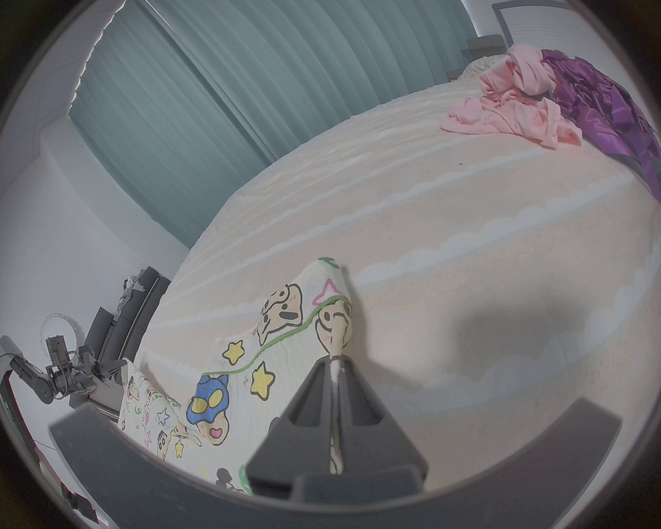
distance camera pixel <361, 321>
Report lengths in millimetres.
101
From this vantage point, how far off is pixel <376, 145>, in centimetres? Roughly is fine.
27
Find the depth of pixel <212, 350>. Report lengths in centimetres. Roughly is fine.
13
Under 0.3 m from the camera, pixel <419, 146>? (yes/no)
Yes
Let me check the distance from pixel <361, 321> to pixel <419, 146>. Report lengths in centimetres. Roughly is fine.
24
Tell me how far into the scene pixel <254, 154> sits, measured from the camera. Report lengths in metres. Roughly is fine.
1.19
